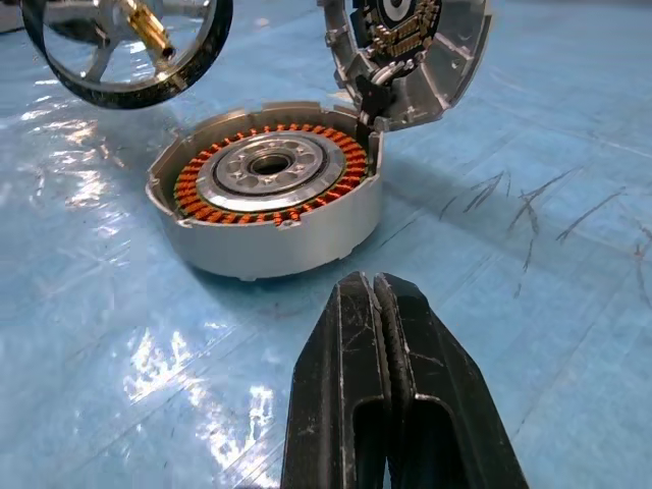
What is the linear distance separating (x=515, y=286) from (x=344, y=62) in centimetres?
11.4

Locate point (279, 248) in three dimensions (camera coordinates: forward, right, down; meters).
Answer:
(0.132, -0.015, 0.000)

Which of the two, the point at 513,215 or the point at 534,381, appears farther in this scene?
the point at 513,215

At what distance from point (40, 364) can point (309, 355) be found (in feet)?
0.404

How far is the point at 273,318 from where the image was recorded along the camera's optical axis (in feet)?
0.475

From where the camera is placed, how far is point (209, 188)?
0.152 meters

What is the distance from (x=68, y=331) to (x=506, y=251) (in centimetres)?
16.9

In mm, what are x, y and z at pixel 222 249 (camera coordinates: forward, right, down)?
(133, -34, 0)

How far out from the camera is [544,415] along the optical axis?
4.29 inches

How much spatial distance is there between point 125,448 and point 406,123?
0.465 ft

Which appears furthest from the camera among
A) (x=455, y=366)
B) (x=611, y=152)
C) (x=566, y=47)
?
(x=566, y=47)

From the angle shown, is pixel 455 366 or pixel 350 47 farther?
pixel 350 47

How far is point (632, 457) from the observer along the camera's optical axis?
100 mm

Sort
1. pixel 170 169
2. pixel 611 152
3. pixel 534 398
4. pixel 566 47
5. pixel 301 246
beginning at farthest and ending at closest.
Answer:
pixel 566 47 > pixel 611 152 > pixel 170 169 > pixel 301 246 > pixel 534 398

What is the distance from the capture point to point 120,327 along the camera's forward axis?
150 millimetres

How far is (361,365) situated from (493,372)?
0.235ft

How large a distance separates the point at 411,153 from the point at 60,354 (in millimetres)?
179

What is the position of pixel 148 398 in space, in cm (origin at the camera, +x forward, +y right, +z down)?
(12.7, -5.6, 4.8)

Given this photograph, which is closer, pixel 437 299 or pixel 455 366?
pixel 455 366

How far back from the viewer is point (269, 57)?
1.188 ft

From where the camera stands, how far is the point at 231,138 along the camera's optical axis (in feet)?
0.598

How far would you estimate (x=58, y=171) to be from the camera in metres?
0.244

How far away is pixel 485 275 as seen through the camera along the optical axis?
0.145 metres
